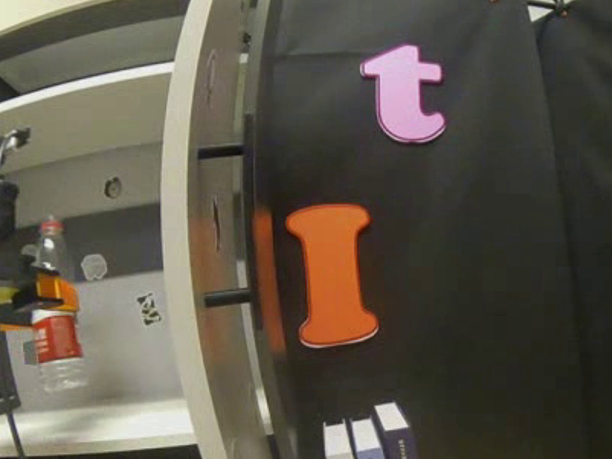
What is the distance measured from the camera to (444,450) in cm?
105.6

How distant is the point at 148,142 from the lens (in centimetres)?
89.0

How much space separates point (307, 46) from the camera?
1.226 metres

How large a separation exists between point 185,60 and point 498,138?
106.0 centimetres

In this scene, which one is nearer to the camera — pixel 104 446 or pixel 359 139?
pixel 104 446

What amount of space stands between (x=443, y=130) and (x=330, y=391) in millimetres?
775

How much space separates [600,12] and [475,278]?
938 millimetres

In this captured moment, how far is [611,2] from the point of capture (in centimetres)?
103.9

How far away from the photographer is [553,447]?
1.045m

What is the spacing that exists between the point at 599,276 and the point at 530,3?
1.002 metres

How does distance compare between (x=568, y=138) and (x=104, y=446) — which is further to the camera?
(x=568, y=138)

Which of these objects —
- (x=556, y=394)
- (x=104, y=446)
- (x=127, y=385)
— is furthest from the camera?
(x=556, y=394)

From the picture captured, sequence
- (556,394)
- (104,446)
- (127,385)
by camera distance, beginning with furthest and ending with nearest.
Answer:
(556,394), (127,385), (104,446)

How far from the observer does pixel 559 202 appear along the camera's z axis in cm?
116.6

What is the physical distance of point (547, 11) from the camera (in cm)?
132.1

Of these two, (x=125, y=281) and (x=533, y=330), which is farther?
(x=533, y=330)

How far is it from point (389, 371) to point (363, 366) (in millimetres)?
64

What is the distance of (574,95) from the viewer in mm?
1153

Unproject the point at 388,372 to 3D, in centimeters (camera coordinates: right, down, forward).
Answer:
(18.3, 37.9, 108.5)

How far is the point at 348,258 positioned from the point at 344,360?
0.265 m

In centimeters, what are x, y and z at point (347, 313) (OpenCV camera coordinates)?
(9.2, 21.5, 109.7)

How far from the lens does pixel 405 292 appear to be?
44.03 inches

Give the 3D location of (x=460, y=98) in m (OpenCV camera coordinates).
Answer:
(0.376, -0.404, 1.215)
